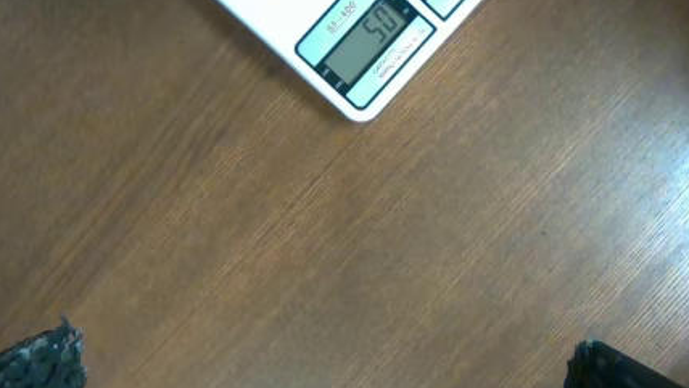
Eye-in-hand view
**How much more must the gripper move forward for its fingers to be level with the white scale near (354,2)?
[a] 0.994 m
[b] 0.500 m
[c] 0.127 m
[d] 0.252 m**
[d] 0.252 m

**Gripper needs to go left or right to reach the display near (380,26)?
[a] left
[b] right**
[b] right

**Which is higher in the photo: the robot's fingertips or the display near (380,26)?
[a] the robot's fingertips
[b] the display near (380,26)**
[b] the display near (380,26)

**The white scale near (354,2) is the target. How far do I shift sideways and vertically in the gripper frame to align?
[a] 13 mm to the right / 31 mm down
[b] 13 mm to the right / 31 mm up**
[b] 13 mm to the right / 31 mm up

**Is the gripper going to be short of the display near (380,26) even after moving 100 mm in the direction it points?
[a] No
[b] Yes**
[b] Yes

